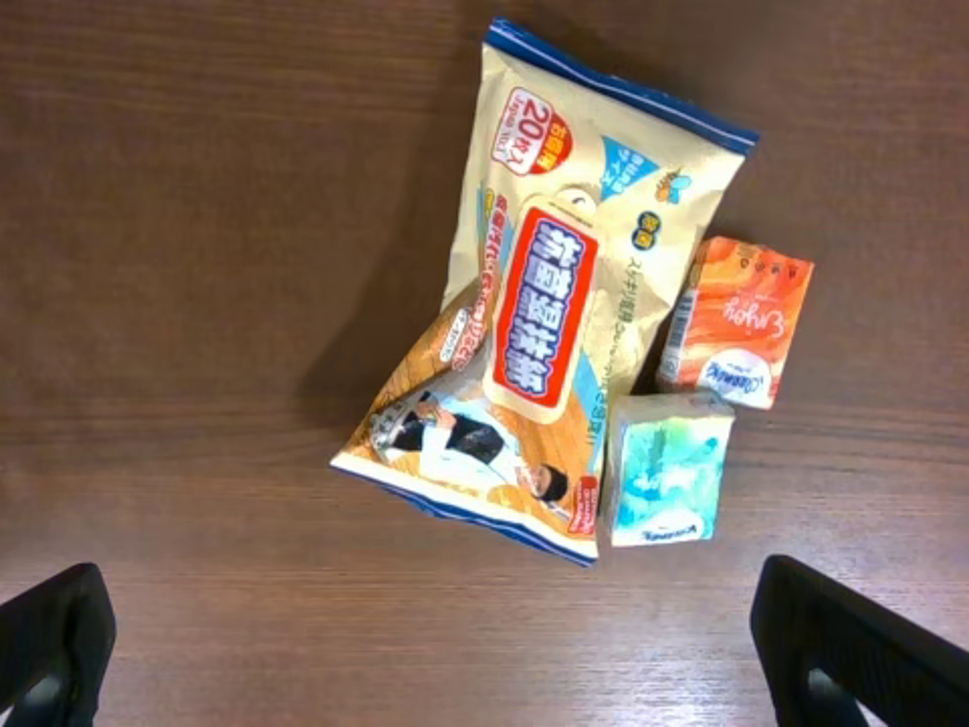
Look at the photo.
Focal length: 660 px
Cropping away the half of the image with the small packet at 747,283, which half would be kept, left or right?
left
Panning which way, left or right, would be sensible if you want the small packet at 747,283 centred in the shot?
right
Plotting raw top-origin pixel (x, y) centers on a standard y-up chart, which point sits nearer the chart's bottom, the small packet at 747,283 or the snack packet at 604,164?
the snack packet
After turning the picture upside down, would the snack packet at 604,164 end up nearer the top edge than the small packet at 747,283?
no
